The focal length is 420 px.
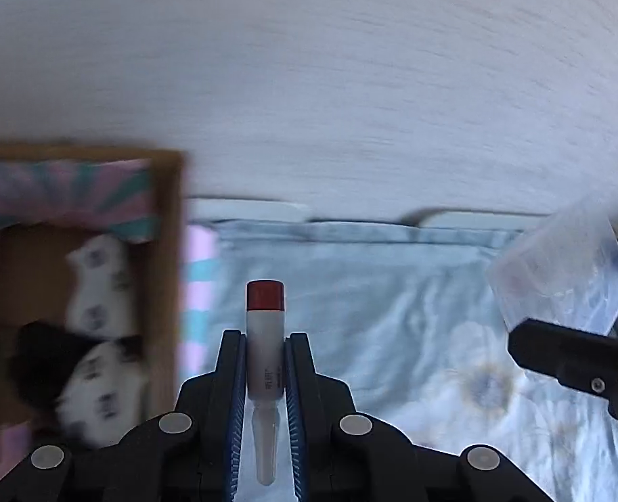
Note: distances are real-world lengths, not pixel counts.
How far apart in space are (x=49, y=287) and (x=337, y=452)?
26.0cm

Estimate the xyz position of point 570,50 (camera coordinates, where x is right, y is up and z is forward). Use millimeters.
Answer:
(184, 138, 220)

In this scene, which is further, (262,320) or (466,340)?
(466,340)

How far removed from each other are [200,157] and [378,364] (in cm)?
19.8

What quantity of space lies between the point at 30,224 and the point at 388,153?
0.281 metres

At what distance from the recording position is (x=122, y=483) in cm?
5.5

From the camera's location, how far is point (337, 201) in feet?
1.143

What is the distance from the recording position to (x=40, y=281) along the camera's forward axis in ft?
0.827

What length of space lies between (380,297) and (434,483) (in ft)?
0.853

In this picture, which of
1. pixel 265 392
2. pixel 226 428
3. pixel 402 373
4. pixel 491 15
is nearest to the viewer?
pixel 226 428

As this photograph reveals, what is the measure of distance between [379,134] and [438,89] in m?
0.056

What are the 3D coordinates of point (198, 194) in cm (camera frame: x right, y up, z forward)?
(-8.6, 4.5, 31.6)

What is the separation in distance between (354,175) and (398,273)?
0.088 m

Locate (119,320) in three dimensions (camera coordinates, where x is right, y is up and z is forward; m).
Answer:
(-0.122, -0.045, 0.246)

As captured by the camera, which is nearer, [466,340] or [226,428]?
[226,428]

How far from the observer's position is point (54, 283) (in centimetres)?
25.4

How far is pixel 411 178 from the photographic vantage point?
0.335 m

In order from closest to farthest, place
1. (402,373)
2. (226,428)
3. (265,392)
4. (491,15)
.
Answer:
(226,428)
(265,392)
(491,15)
(402,373)

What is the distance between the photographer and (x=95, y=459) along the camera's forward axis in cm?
6.5

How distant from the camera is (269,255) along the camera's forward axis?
316mm

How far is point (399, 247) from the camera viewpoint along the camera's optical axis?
0.354 m

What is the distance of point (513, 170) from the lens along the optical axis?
32.9 cm
